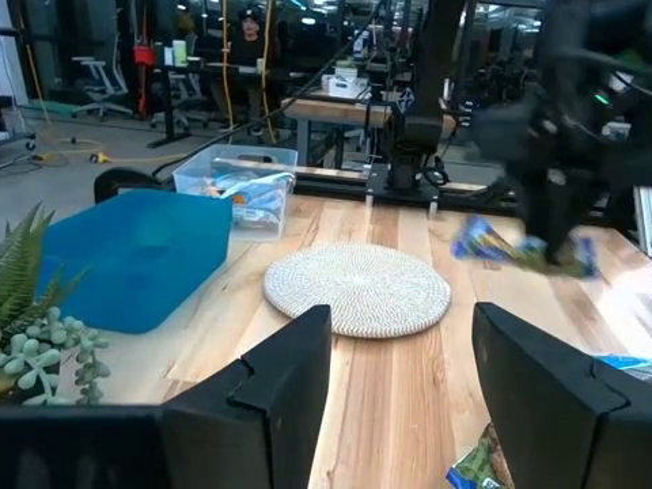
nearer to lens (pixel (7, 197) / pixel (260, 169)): Pixel (260, 169).
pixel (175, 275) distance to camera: 41.0 centimetres.
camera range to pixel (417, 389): 33.8 centimetres.
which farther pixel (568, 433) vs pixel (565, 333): Pixel (565, 333).
